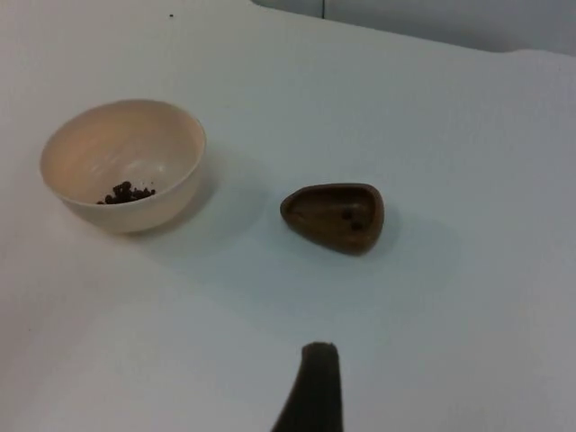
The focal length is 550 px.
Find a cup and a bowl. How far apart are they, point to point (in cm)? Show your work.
Cup: pixel (315, 210), depth ≈ 51.6 cm
Bowl: pixel (127, 145), depth ≈ 55.4 cm
Offset in the image plane ≈ 19.9 cm
Depth offset = 55.4 − 51.6 = 3.8 cm
Distance = √(offset in the image plane² + depth offset²) = √(19.9² + 3.8²) = 20.3 cm
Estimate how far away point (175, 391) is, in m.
0.41
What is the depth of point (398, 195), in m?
0.54
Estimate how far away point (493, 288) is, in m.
0.46
